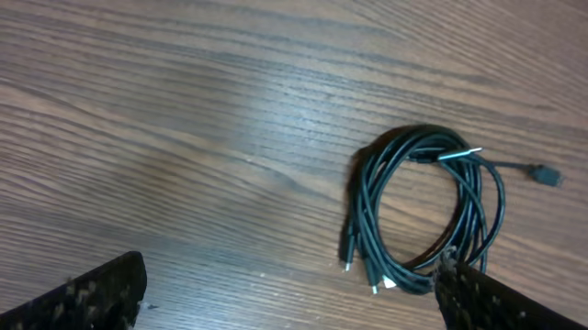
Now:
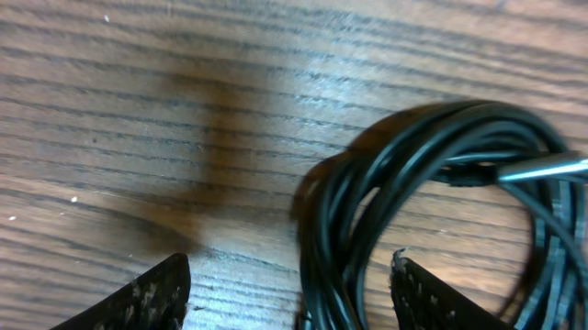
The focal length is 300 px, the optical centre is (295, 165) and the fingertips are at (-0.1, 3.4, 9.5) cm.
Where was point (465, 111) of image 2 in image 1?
[423, 129]
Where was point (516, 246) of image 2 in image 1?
[450, 199]
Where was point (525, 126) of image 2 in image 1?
[450, 137]
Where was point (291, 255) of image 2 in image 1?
[342, 194]
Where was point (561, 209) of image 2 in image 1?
[470, 179]
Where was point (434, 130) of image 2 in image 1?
[409, 136]
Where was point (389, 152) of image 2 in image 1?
[390, 145]
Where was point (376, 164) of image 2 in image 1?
[385, 151]
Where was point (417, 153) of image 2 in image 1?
[403, 146]
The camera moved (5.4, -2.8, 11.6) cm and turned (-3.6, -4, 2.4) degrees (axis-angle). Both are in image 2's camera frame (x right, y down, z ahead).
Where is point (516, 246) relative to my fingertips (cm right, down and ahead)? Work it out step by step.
Match in image 1: (450, 199)
Lens distortion: small
Without the rotation = (450, 199) rotated by (3.6, 4, -2.4) degrees = (478, 174)
Parallax in y = 174 - 246 = -72 px
Pixels from centre = 174 - 165 = 9 px
Depth = (focal length · move down - pixels from centre · move ahead) / parallax = (300 · (-2.8) - 9 · 11.6) / (-72) = (-840 - 104.4) / (-72) = -944.4 / (-72) = 13.1 cm
Right of the camera ≈ 9.8 cm
Down from the camera ≈ 3.6 cm
From the fingertips = (right, down, depth) - fingertips = (9.8, 3.6, 13.1) - (-0.1, 3.4, 9.5) = (9.9, 0.2, 3.6) cm
Is that point where the fingertips would close? no
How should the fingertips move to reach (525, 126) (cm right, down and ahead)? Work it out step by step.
Match in image 1: (450, 137)
Lens distortion: small
Without the rotation = (450, 137) rotated by (3.6, 4, -2.4) degrees = (477, 109)
Parallax in x = 477 - 525 = -48 px
Pixels from centre = 477 - 295 = 182 px
Depth = (focal length · move right - pixels from centre · move ahead) / parallax = (300 · 5.4 - 182 · 11.6) / (-48) = (1620 - 2111.2) / (-48) = -491.2 / (-48) = 10.2 cm
Right of the camera = (x - centre x) · depth / focal length = (525 - 295) · 10.2 / 300 = 7.8 cm
Down from the camera = (y - centre y) · depth / focal length = (126 - 165) · 10.2 / 300 = -1.3 cm
From the fingertips = (right, down, depth) - fingertips = (7.8, -1.3, 10.2) - (-0.1, 3.4, 9.5) = (7.9, -4.7, 0.7) cm
Is that point where the fingertips would close? no
